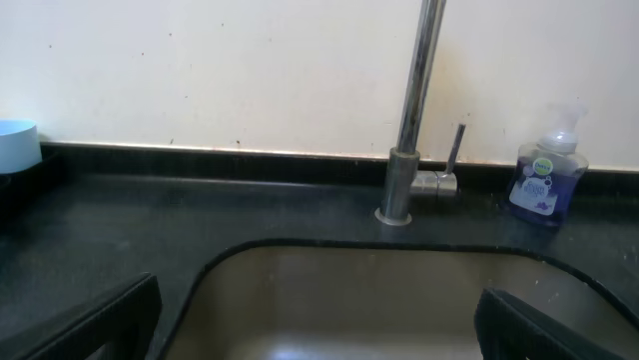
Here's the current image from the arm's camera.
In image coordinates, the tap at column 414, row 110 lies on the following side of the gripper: right.
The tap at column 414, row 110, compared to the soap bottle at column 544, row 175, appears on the left side in the image.
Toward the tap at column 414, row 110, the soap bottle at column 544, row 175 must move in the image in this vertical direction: up.
